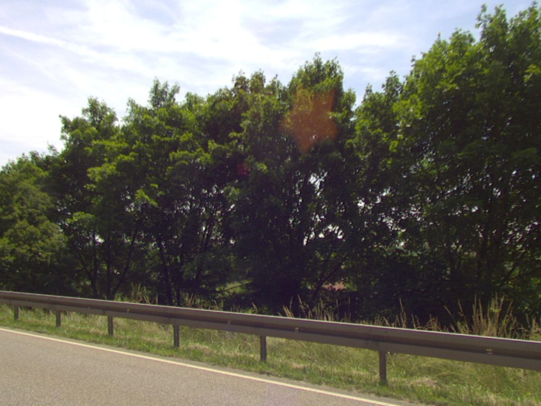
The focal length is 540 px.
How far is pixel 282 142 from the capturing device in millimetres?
19463

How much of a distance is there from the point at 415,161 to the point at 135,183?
40.6ft

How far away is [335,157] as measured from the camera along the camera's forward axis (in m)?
17.1

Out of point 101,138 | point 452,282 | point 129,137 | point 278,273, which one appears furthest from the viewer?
point 101,138

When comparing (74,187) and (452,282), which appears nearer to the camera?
(452,282)

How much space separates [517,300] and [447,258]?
2.65 meters

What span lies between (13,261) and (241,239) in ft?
28.7

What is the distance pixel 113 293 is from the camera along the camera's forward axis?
34.6 m

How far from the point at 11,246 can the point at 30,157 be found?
31.5 ft

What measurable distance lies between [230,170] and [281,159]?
5.23 metres

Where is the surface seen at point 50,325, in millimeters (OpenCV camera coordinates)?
(-5430, 2946, 12776)

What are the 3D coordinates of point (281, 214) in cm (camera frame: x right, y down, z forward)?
(35, 37, 1748)

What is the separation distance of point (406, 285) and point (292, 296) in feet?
14.3

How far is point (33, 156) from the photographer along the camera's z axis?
1127 inches

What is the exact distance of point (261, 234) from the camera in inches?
763

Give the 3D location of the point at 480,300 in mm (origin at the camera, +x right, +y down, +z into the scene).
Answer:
(6205, 2813, 16284)

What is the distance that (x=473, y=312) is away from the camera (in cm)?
1678

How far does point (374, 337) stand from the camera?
1649 cm

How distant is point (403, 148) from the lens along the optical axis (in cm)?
1849

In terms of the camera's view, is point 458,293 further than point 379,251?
No

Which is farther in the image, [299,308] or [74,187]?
[74,187]

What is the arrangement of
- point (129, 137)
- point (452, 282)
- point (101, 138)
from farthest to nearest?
1. point (101, 138)
2. point (129, 137)
3. point (452, 282)

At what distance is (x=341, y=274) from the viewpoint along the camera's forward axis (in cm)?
2571
